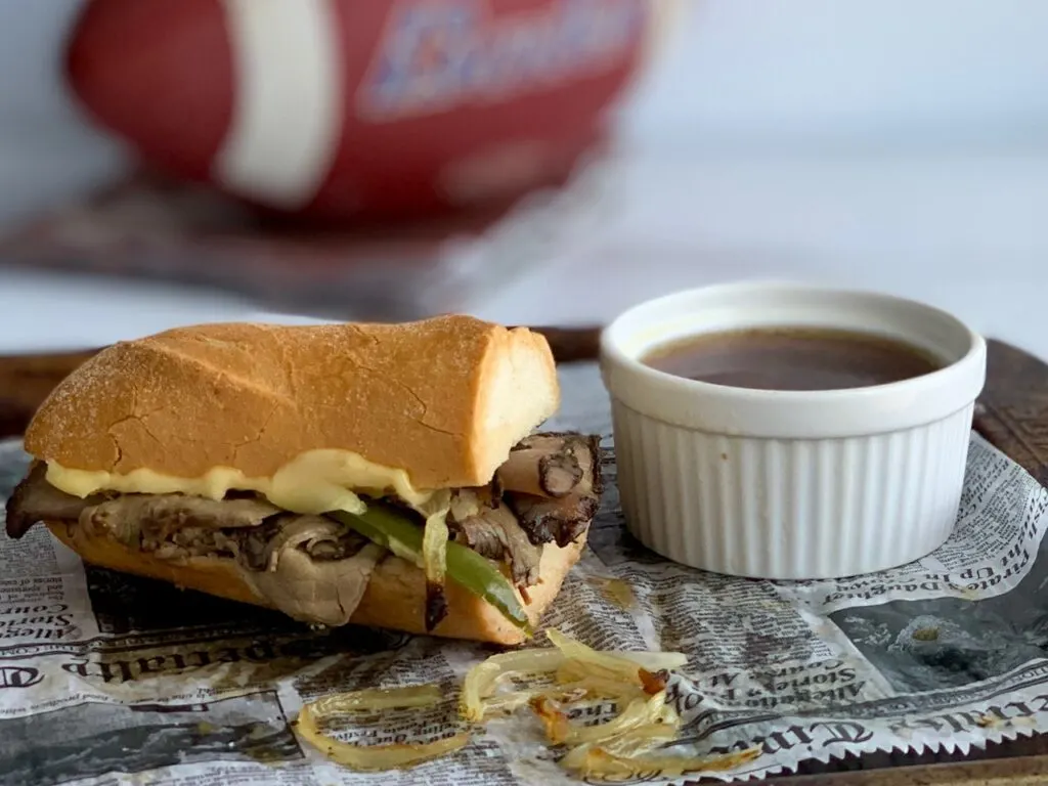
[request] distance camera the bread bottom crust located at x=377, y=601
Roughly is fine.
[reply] That's 0.47 metres.
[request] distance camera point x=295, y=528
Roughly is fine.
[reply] That's 0.46 metres.
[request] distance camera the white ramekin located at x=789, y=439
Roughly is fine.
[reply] That's 0.49 metres.
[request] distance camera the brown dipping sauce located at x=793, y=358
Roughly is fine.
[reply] That's 0.53 metres.
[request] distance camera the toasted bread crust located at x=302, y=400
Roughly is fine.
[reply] That's 0.47 metres.
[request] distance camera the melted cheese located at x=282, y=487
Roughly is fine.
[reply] That's 0.47 metres.
